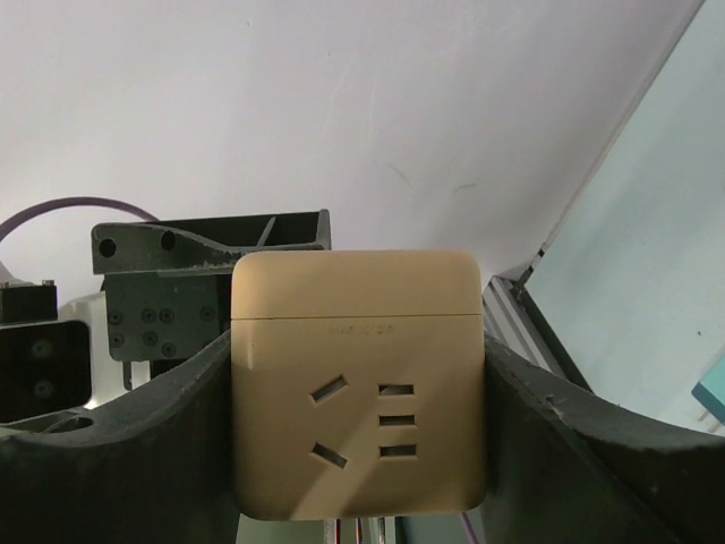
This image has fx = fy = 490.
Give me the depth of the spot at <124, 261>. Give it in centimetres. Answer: 20.2 centimetres.
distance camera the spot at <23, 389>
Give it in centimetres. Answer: 21.3 centimetres.
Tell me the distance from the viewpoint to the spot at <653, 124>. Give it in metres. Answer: 0.537 metres.
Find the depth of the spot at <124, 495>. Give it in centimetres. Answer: 6.2 centimetres.
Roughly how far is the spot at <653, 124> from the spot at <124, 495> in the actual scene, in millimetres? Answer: 622 millimetres.
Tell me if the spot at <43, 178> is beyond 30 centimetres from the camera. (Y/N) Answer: Y.
